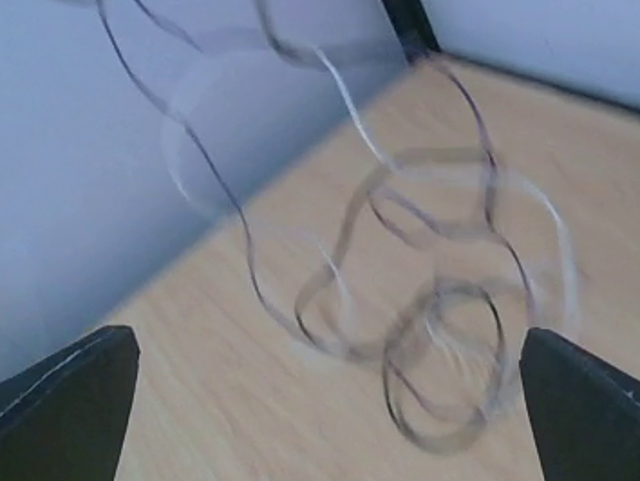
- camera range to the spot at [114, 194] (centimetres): 71
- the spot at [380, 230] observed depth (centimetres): 60
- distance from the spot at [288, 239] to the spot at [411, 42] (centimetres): 29
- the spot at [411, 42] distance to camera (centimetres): 79
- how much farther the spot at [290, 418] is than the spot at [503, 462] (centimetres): 10
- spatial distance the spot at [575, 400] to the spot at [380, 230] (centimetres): 48
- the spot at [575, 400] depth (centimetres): 12
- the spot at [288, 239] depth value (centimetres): 65
